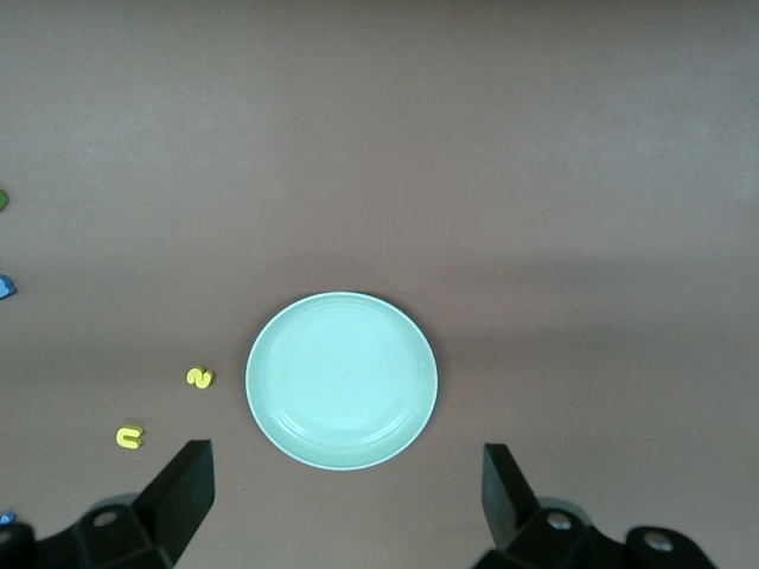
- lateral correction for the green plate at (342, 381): left
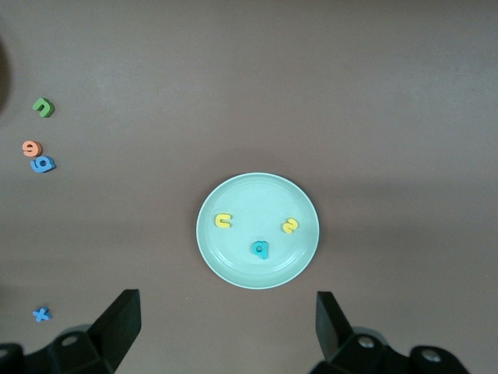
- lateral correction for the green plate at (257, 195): right
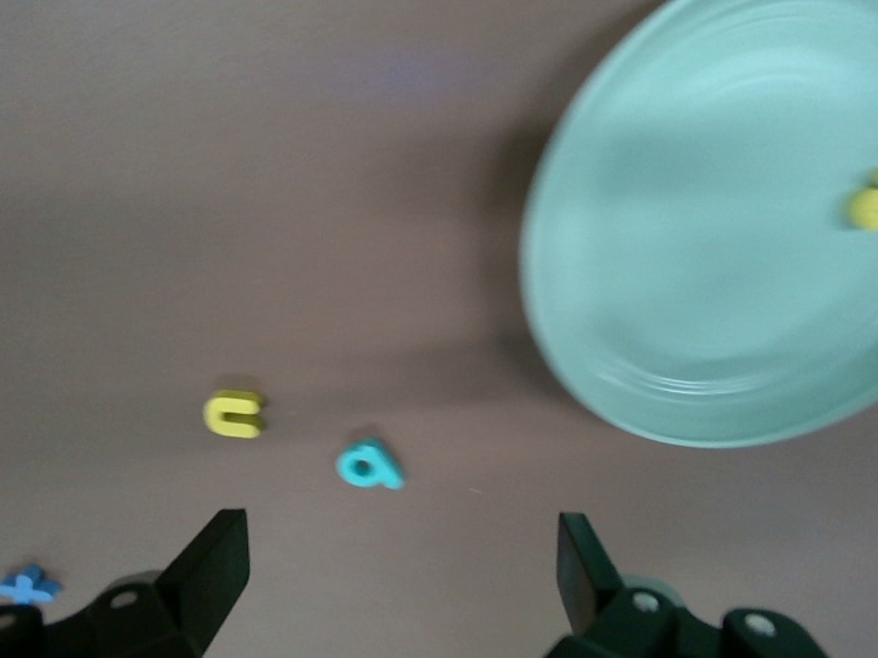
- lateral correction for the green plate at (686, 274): right
